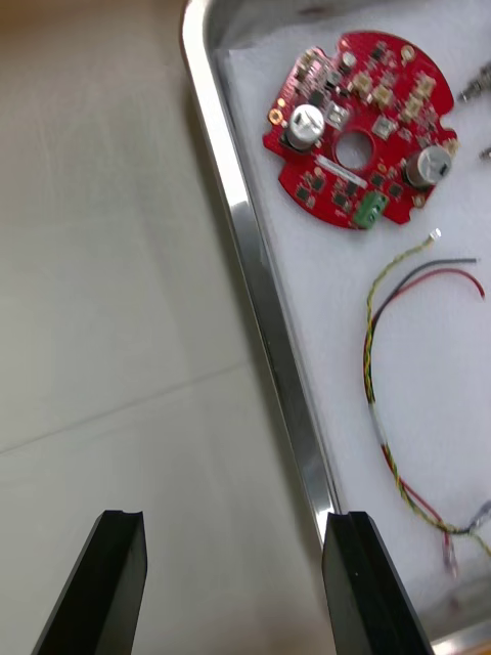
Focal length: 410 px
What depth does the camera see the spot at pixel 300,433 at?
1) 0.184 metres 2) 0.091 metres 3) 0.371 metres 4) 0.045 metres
1) 0.184 metres
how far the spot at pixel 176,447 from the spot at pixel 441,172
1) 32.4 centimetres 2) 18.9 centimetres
2) 18.9 centimetres
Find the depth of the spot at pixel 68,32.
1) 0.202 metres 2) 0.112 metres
1) 0.202 metres
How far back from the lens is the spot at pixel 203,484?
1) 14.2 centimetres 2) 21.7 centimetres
2) 21.7 centimetres
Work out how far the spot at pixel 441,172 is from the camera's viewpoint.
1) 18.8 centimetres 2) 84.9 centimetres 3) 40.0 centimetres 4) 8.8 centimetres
1) 18.8 centimetres
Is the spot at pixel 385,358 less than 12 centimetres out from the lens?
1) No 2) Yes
1) No
